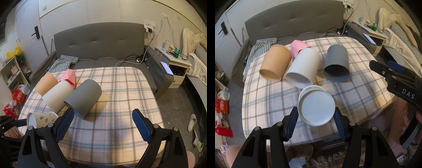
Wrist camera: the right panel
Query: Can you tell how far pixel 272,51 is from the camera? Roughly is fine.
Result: about 7 inches
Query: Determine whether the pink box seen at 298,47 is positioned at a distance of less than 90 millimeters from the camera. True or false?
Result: false
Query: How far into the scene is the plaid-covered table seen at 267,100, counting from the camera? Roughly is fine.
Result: about 8 inches
